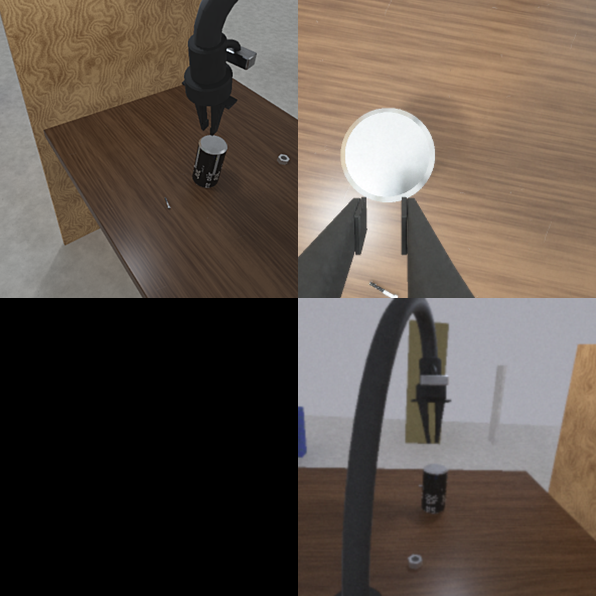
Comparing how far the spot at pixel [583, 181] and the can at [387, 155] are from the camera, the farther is the spot at pixel [583, 181].
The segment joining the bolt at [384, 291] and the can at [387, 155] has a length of 173 millimetres.
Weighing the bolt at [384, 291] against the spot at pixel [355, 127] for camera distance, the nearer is the spot at pixel [355, 127].
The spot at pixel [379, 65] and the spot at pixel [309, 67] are 79 millimetres apart.
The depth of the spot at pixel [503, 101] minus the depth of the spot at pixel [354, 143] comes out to 146 millimetres.
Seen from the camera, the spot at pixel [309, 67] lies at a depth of 325 millimetres.
